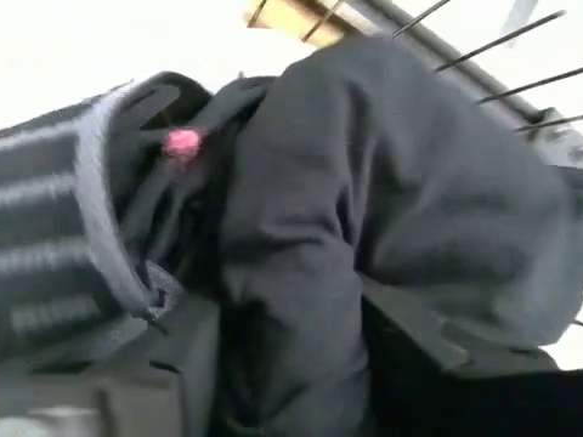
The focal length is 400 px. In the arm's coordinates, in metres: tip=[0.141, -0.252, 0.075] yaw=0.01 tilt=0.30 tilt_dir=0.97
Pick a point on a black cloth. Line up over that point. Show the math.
Black cloth: pixel (368, 208)
Going straight down, the gripper lands at: (292, 285)
Error right in the picture ≈ 0.018 m
Error up in the picture ≈ 0.022 m
Picture right, in the arm's axes = (cos(yaw), sin(yaw)) = (cos(0.01), sin(0.01)) = (1.000, 0.010)
Picture up, in the arm's axes = (-sin(yaw), cos(yaw)) = (-0.010, 1.000)
Move = error right × picture right + error up × picture up = 0.018 × (1.000, 0.010) + 0.022 × (-0.010, 1.000) = (0.018, 0.022) m
Target = tip + move = (0.141, -0.252) + (0.018, 0.022) = (0.159, -0.230) m
Distance to move = √(0.018² + 0.022²) = 0.028 m
Lined up before the move (within 0.02 m)? 0.028 ≥ 0.02, so no
